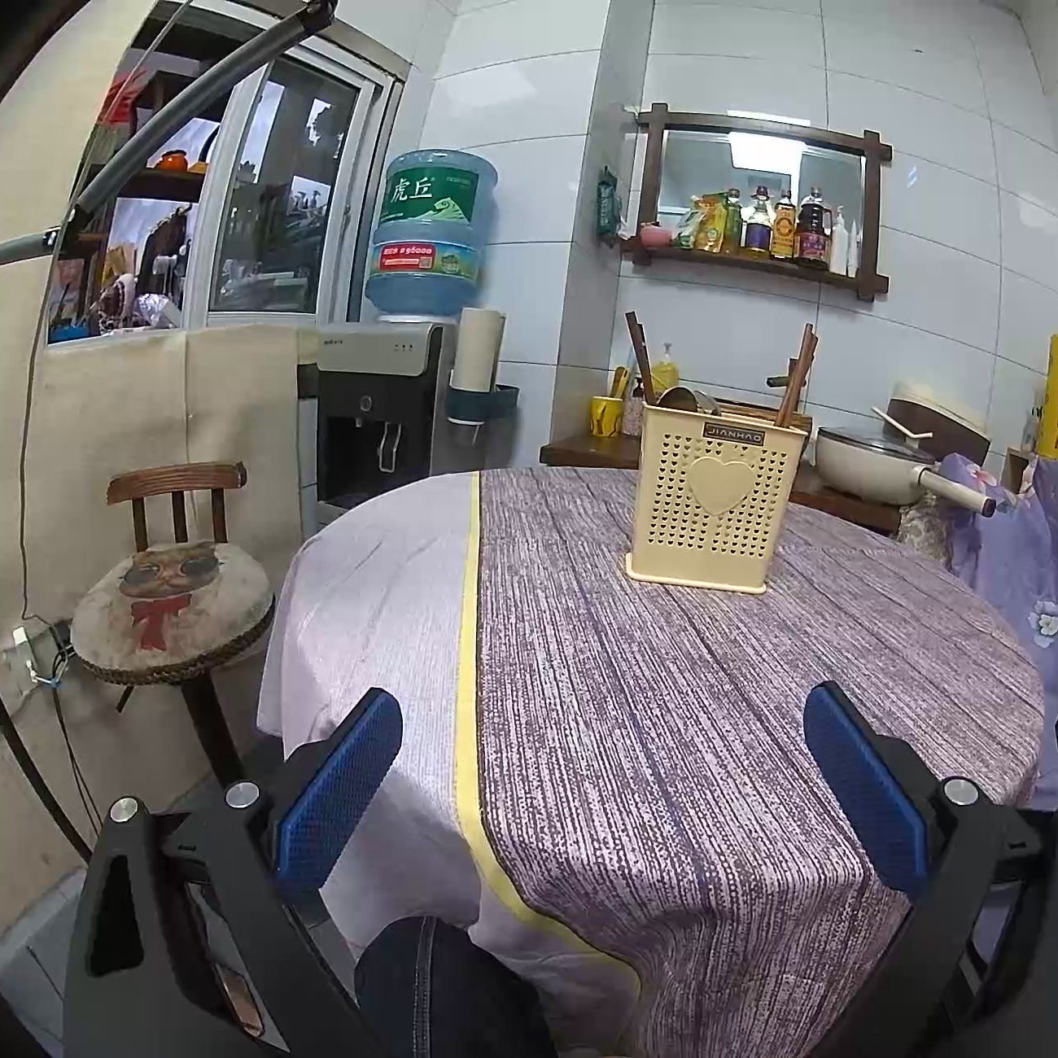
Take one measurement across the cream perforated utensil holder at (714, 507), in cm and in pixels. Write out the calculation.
Real size ≈ 13.1 cm
Edges: (638, 491), (785, 509)
Size in pixels = sqrt((785 - 638)^2 + (509 - 491)^2) = 148 px
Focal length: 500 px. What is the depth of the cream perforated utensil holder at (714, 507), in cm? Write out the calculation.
Depth = focal length * real size / size in pixels = 500 * 13.1 / 148 = 44.3 cm
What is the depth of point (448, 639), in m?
0.315
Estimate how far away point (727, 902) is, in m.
0.162
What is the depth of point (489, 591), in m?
0.387
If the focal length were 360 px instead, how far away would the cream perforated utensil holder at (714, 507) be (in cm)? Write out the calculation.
Depth = focal length * real size / size in pixels = 360 * 13.1 / 148 = 31.9 cm
